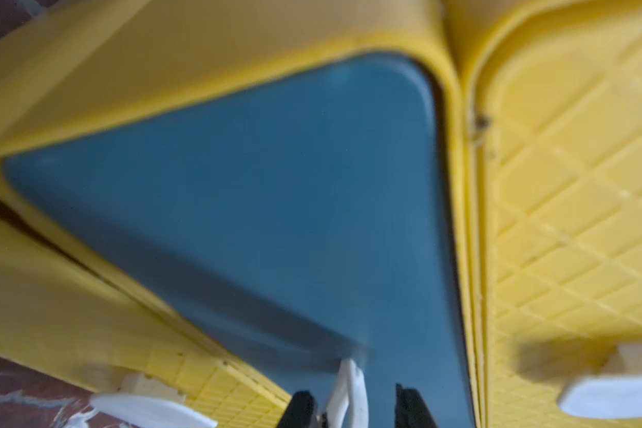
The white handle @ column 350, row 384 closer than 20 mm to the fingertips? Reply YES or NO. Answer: YES
